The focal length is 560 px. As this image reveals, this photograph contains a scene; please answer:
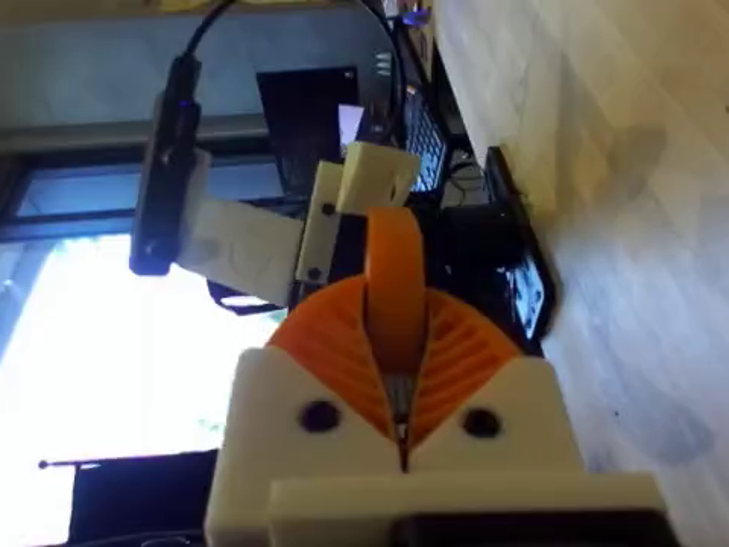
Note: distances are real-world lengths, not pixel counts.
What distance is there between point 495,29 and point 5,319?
393.7cm

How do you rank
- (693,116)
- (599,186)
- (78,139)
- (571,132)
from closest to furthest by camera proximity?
(693,116) → (599,186) → (571,132) → (78,139)

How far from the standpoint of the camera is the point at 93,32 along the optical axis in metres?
3.487

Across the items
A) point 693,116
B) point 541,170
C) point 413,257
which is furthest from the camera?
point 541,170

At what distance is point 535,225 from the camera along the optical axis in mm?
467

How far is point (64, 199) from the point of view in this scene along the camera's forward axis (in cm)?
395.7

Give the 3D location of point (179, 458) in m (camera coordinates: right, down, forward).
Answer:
(-0.477, 0.479, 1.473)

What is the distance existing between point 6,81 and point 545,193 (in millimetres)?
4243

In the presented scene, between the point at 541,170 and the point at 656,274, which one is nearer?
the point at 656,274

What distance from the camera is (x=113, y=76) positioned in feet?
12.319

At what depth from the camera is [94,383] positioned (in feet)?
11.529

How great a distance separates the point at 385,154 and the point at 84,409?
3.697 meters

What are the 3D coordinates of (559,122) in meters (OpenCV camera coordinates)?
(0.142, -0.110, 0.396)

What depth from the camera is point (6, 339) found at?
356.8 centimetres

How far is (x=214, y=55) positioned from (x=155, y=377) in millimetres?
2171

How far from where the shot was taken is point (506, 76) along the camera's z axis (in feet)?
1.686

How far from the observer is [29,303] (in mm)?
3668

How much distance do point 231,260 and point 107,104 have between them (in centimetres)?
409.5

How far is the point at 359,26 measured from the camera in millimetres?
3611

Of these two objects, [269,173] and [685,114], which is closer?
[685,114]

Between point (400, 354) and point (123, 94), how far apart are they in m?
4.242

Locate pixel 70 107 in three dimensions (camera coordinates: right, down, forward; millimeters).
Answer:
(-2019, -1149, 3906)

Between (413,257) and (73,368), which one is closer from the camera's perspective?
(413,257)
